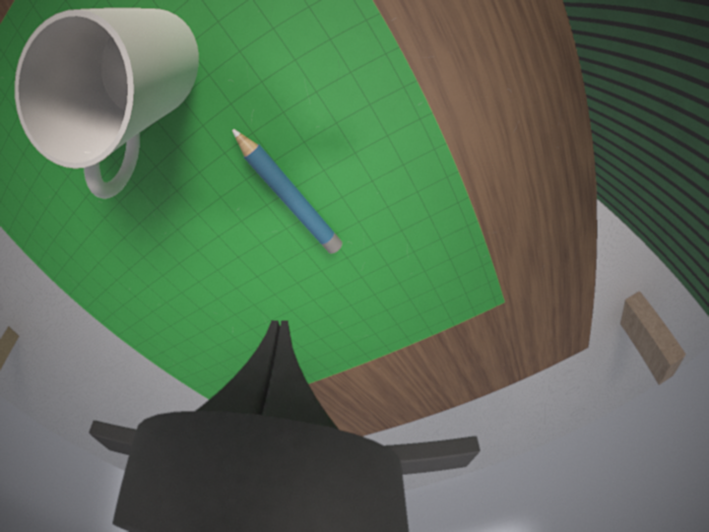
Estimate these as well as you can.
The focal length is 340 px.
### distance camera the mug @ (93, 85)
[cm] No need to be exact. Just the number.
17

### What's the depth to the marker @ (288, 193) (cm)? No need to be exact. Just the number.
25

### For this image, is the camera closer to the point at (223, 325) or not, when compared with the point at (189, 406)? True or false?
true

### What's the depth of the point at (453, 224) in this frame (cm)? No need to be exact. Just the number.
29

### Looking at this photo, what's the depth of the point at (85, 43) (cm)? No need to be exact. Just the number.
14

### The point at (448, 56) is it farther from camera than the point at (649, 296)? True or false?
false

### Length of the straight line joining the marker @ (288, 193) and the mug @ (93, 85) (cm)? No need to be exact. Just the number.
17

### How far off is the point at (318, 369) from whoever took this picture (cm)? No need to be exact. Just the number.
41

